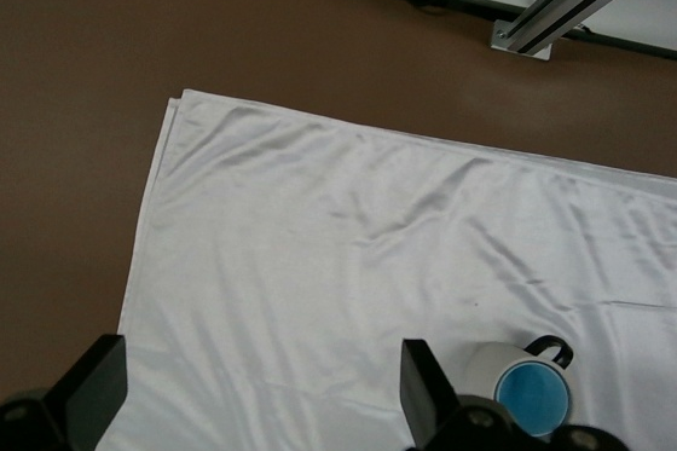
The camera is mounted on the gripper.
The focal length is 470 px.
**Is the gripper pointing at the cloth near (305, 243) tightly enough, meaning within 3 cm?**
no

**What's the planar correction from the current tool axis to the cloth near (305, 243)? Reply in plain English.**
The alignment correction needed for the cloth near (305, 243) in the gripper's own frame is 0.024 m right and 0.053 m down.

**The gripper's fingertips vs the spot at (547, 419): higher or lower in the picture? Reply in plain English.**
The gripper's fingertips are higher in the picture.

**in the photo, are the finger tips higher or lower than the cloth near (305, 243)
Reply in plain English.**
In the photo, the finger tips appear lower than the cloth near (305, 243).

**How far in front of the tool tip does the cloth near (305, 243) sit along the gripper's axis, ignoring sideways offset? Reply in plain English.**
Depth-wise, along the approach, the cloth near (305, 243) lies in front of the fingers by 0.433 m.

